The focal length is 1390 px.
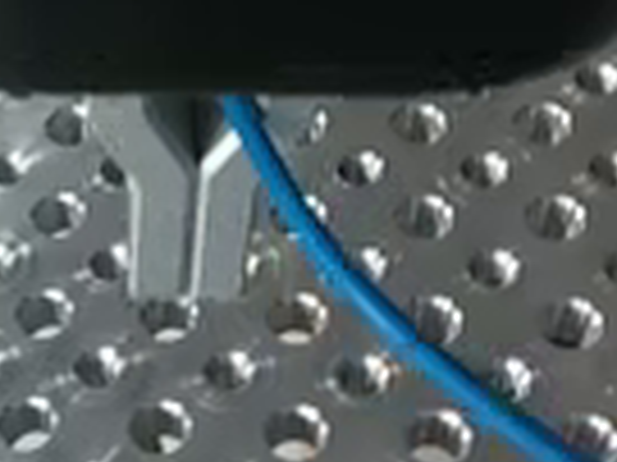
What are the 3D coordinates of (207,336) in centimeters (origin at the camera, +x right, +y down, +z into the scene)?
(-1.6, 1.6, 21.7)

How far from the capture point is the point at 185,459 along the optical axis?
204mm

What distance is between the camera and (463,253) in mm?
227

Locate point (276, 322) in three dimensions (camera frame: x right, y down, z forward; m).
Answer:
(-0.005, 0.015, 0.223)

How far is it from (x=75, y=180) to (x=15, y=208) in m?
0.011

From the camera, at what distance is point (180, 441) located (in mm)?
213

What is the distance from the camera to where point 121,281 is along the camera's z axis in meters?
0.223

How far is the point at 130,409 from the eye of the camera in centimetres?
21.0

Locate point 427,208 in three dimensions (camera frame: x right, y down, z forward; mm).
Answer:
(19, -4, 235)

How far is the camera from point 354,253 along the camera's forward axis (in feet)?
0.745

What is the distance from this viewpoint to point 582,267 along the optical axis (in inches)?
8.89

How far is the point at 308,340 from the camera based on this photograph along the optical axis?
0.712 feet

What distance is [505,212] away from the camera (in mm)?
232
